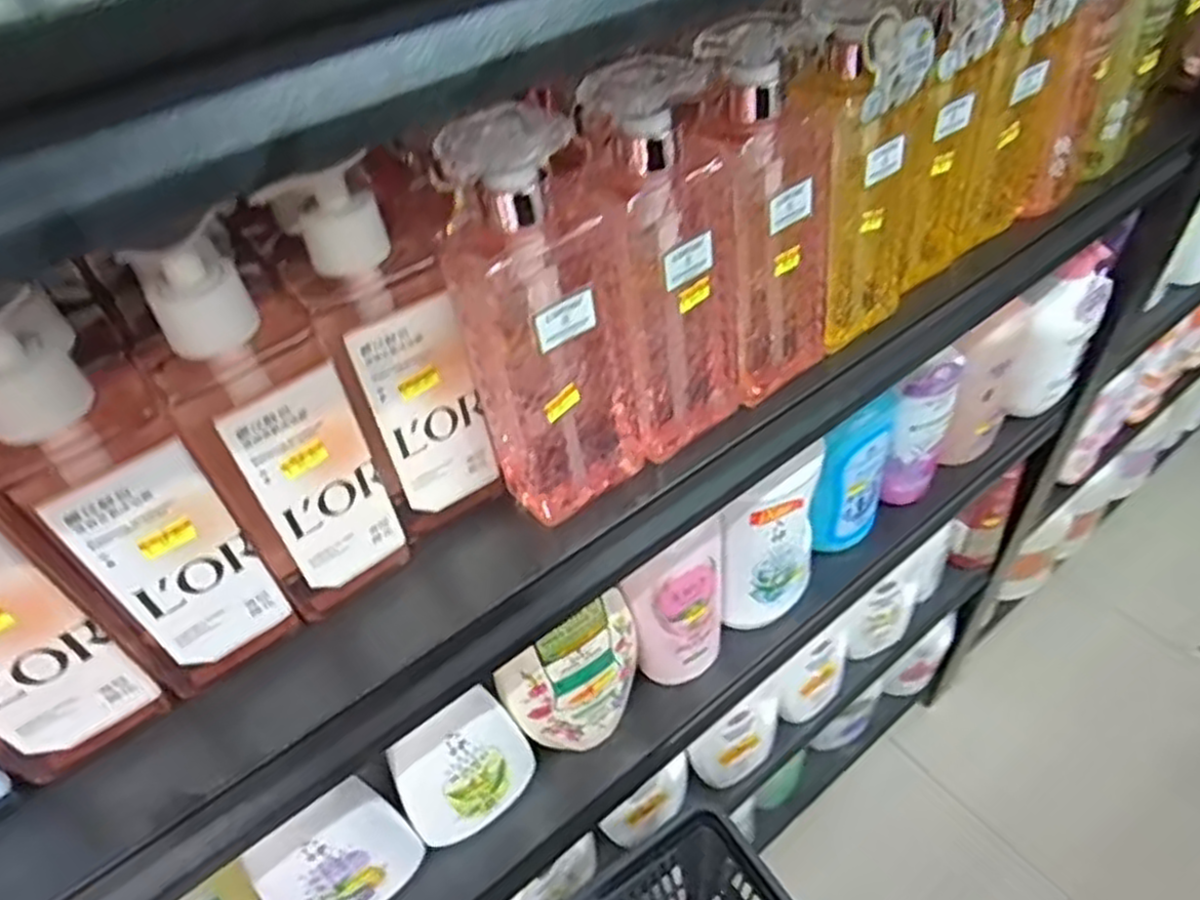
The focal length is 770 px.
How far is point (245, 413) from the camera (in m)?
0.350
